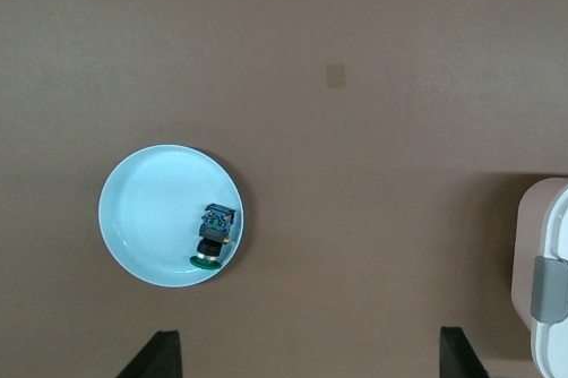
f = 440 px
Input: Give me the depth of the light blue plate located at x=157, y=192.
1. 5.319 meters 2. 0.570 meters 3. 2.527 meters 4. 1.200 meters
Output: 2
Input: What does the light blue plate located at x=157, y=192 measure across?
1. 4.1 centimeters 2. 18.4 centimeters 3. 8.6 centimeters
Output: 2
